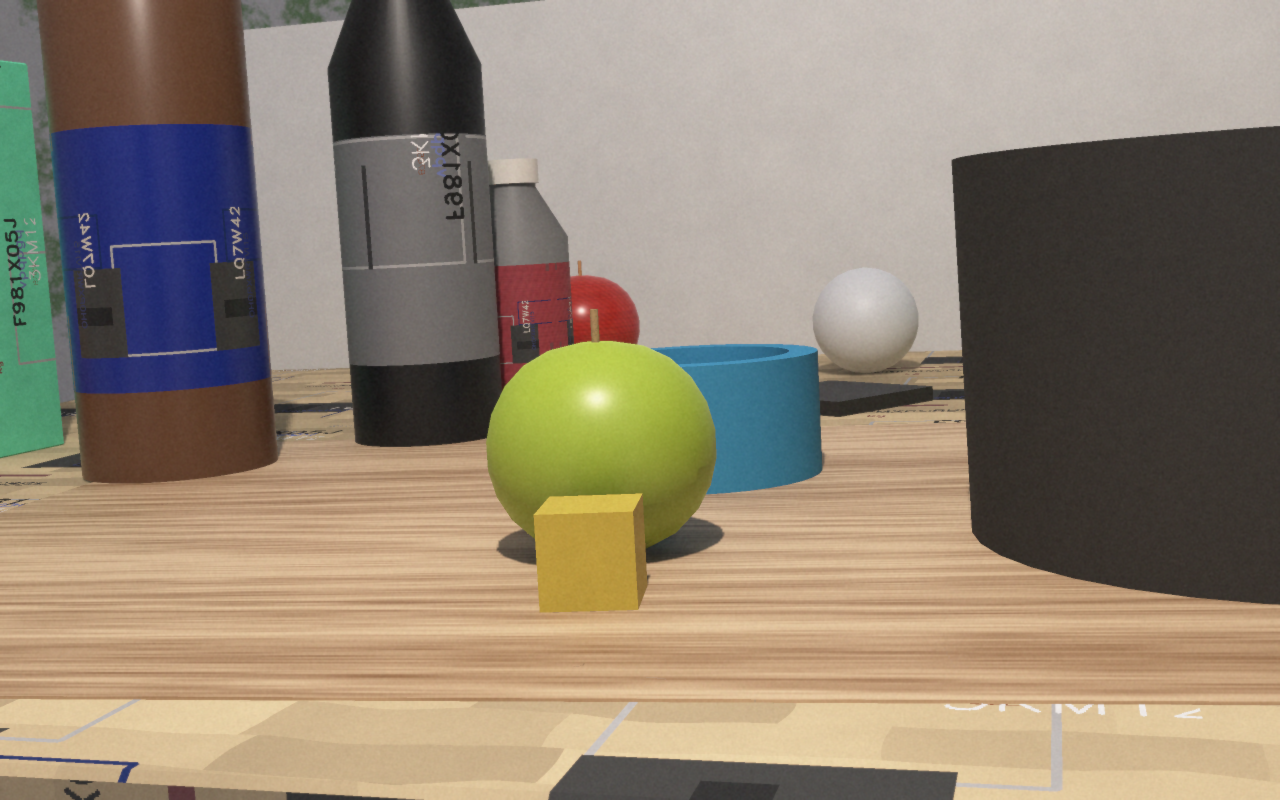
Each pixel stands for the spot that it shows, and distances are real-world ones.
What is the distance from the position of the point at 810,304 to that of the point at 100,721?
2.774 feet

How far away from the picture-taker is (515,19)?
1153 mm

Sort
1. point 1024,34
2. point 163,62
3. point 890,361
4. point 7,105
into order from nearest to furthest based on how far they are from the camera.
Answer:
1. point 163,62
2. point 7,105
3. point 890,361
4. point 1024,34

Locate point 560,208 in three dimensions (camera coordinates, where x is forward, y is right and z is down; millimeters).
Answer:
(1162, -62, -149)

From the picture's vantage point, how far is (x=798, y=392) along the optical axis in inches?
22.34

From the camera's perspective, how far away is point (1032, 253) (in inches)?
15.67

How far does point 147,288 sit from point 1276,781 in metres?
0.52

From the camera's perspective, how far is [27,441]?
787mm

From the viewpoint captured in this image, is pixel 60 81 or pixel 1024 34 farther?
pixel 1024 34

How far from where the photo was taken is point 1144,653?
1.080 feet

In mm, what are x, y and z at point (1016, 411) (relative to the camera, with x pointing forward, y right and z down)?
(413, 104, 3)

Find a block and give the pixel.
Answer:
(591, 553)

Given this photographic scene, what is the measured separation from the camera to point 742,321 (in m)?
1.14

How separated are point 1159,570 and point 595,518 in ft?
0.47

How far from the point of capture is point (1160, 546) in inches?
14.86

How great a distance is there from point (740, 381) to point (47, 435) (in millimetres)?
436

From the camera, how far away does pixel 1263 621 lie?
34.9 centimetres

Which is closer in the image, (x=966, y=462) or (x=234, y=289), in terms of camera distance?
(x=966, y=462)
